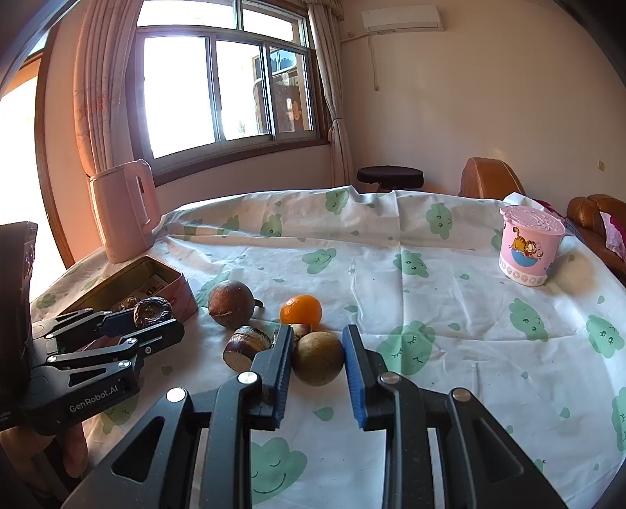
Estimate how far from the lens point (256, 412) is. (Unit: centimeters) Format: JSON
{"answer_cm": 6.5}
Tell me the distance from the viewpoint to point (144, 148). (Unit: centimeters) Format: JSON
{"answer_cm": 89.5}
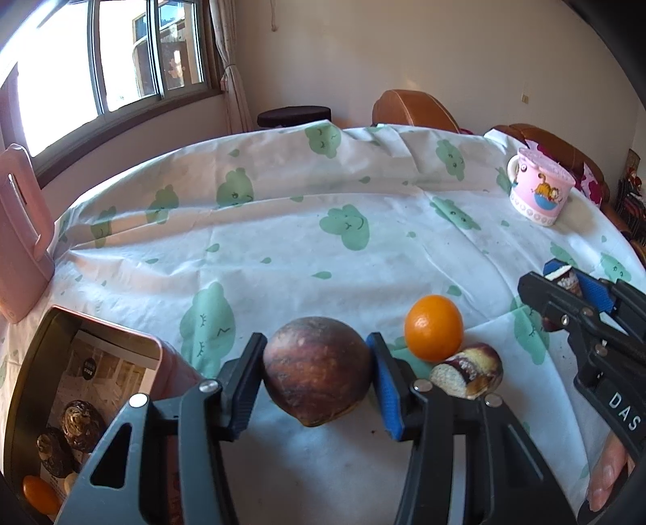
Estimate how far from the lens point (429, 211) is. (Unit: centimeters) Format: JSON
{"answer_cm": 23.6}
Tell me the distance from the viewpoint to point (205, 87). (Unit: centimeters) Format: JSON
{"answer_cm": 143.6}
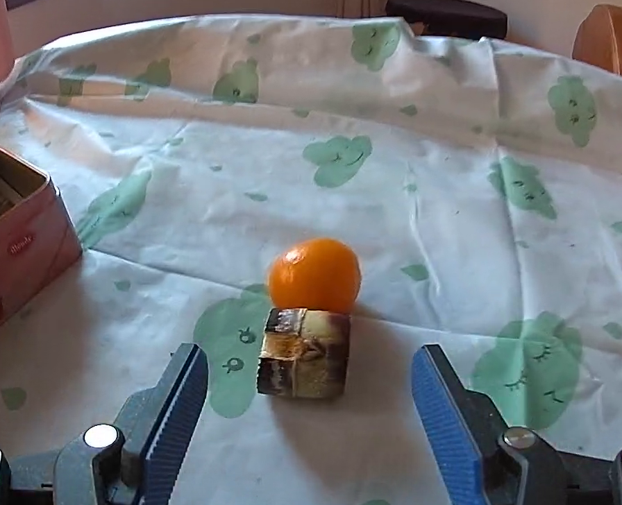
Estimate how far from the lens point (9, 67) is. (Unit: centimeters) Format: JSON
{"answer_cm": 34.7}
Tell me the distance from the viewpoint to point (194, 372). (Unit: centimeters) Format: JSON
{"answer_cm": 10.5}
